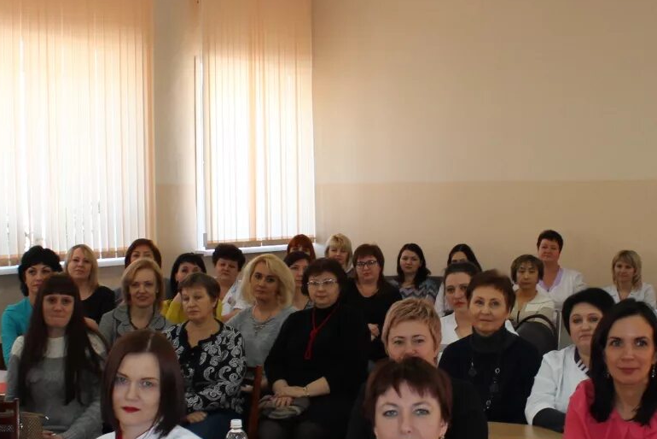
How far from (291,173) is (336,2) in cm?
167

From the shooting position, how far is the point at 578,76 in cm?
1037

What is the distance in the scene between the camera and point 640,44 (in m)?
10.1

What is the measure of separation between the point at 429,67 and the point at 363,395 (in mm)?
8134

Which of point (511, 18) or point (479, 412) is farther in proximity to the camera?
point (511, 18)

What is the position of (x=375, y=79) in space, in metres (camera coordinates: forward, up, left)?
(11.47, 1.29, -0.44)

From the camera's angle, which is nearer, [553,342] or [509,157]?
[553,342]

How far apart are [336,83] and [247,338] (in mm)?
5389

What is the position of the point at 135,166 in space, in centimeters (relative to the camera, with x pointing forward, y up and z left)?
(982, 42, 153)

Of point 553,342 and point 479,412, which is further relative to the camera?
point 553,342

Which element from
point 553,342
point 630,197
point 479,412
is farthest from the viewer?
point 630,197

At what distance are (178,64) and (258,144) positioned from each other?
1.21 metres

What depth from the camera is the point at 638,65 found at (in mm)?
10101

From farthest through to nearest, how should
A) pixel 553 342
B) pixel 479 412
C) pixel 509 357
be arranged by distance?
pixel 553 342, pixel 509 357, pixel 479 412

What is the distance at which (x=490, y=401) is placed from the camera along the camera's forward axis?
5.26 m

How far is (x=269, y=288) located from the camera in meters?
6.75

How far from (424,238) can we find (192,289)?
222 inches

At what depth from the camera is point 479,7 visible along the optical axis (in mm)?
10799

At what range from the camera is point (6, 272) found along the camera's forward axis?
28.7 ft

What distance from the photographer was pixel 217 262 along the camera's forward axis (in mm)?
8154

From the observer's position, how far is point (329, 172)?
11752 millimetres

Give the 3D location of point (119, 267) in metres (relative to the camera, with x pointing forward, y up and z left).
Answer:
(9.65, -0.38, 1.64)

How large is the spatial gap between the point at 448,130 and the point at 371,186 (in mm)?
948
